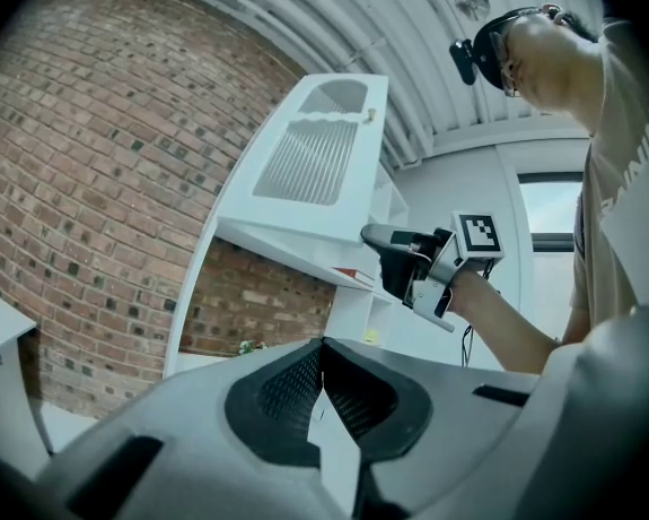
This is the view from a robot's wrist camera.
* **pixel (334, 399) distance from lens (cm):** 8.8
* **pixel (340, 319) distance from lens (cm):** 85.3
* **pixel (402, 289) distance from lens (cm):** 24.8
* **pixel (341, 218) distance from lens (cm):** 27.4
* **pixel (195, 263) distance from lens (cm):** 29.4
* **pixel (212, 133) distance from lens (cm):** 51.0
